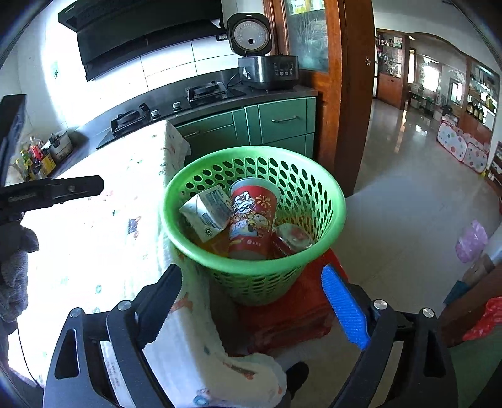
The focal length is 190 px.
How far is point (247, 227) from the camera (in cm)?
27.2
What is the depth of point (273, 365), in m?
0.22
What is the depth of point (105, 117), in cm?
88.9
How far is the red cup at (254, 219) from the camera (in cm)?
28.9
